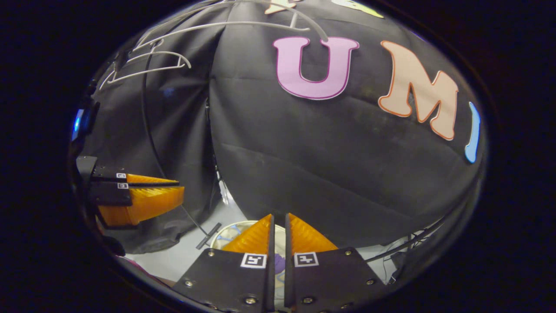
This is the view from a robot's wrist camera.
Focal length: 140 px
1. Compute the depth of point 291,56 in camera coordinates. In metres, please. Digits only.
0.343
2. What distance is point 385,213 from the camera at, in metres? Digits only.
0.407
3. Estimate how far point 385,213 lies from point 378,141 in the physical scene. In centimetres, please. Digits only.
35.6
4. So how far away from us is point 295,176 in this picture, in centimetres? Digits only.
56.0
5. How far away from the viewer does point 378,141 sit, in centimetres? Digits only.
33.9
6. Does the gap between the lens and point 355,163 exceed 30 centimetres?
yes
